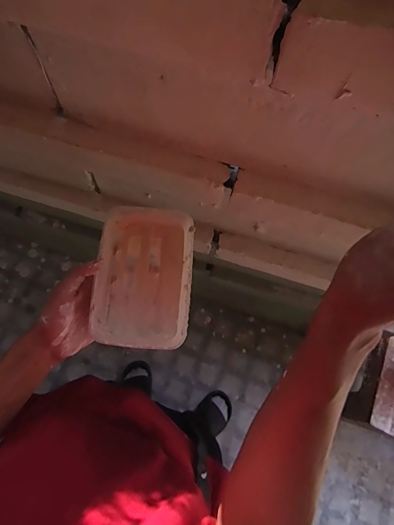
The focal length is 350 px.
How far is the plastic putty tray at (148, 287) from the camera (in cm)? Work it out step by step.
Edge pixels: (141, 207), (141, 348)
Actual size ≈ 18.1 cm
Size in pixels = 348 − 207 = 141 px
Depth = focal length × actual size / size in pixels = 350 × 18.1 / 141 = 44.9 cm
